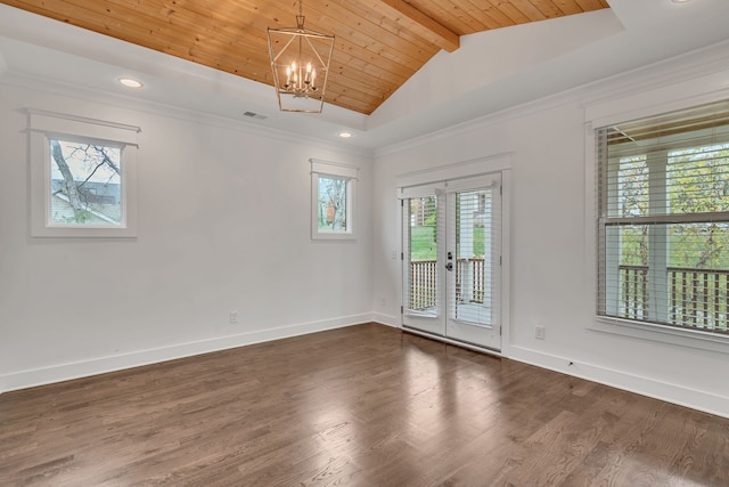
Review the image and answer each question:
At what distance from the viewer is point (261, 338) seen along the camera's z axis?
4539mm

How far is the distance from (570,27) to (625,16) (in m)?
0.48

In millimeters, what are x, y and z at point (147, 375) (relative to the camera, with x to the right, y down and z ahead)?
(-2083, 1268, 3424)

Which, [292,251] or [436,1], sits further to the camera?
[292,251]

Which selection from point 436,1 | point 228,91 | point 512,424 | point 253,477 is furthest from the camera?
point 228,91

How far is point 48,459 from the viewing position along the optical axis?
2129 mm

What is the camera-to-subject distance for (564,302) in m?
3.51

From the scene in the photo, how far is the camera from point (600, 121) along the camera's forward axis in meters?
3.23

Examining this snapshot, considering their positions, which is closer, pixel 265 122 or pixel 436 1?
pixel 436 1

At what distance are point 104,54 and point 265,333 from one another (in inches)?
130

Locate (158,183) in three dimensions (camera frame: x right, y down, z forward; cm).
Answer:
(-221, -65, 384)

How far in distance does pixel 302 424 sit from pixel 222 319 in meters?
2.19

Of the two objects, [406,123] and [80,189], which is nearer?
[80,189]

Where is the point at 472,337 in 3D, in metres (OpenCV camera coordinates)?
(1.29, 1.12, 4.28)

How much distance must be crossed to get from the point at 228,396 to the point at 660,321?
3644mm

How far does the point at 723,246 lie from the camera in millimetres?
2654

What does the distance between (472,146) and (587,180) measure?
1.39 m

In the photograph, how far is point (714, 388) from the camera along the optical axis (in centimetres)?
269

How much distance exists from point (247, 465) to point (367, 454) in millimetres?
700

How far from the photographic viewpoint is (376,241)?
224 inches

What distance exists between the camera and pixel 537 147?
3.72 metres

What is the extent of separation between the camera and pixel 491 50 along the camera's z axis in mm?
3262

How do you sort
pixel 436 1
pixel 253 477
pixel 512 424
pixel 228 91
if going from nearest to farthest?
pixel 253 477, pixel 512 424, pixel 436 1, pixel 228 91
